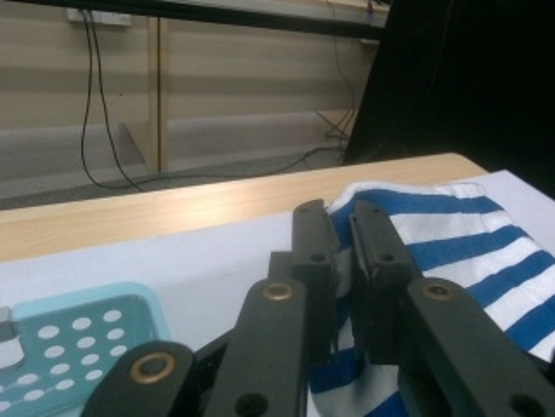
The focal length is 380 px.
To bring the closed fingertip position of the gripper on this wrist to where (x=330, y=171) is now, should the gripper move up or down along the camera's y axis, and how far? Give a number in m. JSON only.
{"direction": "up", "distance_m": 0.064}

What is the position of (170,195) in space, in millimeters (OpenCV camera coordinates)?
(-126, -15, 457)

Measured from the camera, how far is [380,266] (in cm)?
7.6

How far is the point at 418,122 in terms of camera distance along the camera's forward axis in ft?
4.900

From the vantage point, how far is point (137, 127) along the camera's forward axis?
164.0cm

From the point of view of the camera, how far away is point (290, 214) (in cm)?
43.3

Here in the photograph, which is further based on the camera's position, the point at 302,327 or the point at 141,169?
the point at 141,169

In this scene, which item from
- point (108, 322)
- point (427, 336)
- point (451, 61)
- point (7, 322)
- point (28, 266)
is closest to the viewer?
point (427, 336)

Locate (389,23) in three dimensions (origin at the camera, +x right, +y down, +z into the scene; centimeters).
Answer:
(37.9, -62.5, 124.6)

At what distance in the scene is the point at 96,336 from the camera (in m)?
0.217

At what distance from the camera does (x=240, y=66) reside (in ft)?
4.835

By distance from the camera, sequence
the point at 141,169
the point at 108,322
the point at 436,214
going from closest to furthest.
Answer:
the point at 436,214 → the point at 108,322 → the point at 141,169

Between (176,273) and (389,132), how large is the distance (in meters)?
1.367

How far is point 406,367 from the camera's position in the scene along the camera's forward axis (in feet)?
0.236

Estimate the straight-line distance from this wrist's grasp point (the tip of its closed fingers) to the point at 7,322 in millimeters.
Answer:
172

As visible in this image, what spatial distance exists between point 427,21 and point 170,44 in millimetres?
895

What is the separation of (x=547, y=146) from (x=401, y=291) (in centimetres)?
120.9

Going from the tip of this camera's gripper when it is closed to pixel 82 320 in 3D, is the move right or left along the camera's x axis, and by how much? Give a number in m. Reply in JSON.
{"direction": "left", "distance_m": 0.121}

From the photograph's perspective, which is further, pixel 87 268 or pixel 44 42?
pixel 44 42

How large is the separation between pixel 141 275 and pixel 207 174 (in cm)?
135.8

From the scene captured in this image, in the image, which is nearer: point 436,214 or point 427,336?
point 427,336

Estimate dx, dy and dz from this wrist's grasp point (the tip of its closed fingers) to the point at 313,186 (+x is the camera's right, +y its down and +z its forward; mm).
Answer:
(34, -38, 418)

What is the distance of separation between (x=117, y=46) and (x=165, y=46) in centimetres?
15.5

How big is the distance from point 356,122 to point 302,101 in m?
0.325

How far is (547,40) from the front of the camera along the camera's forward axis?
1014mm

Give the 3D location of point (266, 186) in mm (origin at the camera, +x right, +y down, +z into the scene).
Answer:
(-14, -29, 509)

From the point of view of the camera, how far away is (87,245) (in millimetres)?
372
